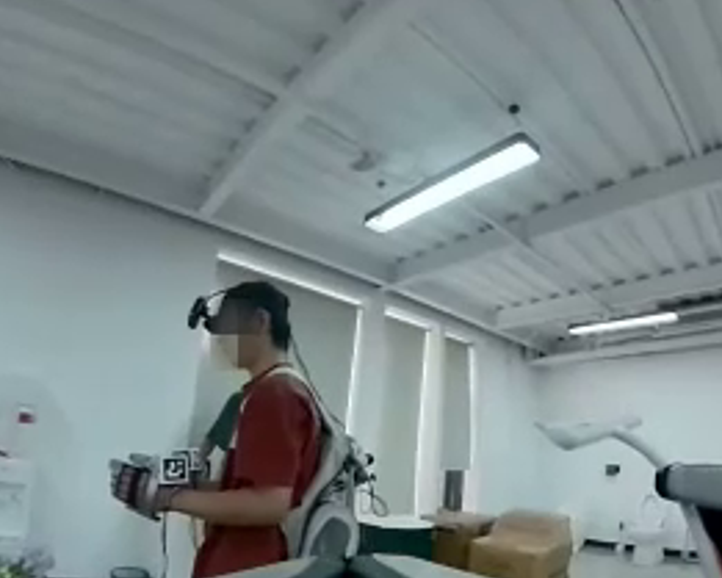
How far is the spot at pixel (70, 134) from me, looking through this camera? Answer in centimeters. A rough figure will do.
244 centimeters.

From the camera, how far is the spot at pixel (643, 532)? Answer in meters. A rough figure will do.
Approximately 3.79 meters.

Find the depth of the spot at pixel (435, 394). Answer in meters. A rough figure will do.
That's 4.63 meters.

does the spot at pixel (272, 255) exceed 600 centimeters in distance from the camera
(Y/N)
N

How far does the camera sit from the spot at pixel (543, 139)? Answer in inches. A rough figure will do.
That's 92 inches.

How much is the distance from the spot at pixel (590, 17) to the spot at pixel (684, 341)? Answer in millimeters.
Just about 4203 millimeters.

